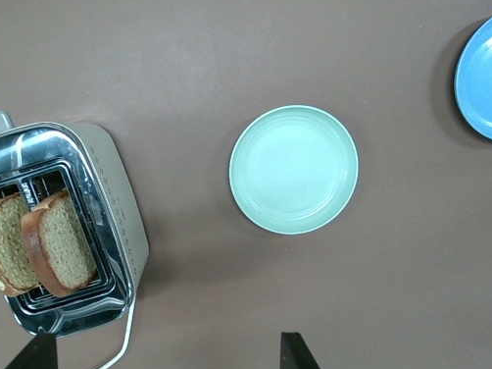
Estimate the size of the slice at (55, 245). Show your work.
Real span ≈ 10.2 cm
Opposite edges: (39, 203), (73, 291)
Apparent span = √((73 − 39)² + (291 − 203)²) = 94 px
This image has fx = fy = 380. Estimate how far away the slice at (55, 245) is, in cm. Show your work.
Distance from the camera = focal length × real span / apparent span = 380 × 10.2 / 94 = 41.2 cm
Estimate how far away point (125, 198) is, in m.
0.537
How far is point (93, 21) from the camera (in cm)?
55.8
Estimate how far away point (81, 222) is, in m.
0.430
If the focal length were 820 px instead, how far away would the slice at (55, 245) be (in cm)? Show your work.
Distance from the camera = focal length × real span / apparent span = 820 × 10.2 / 94 = 89.0 cm
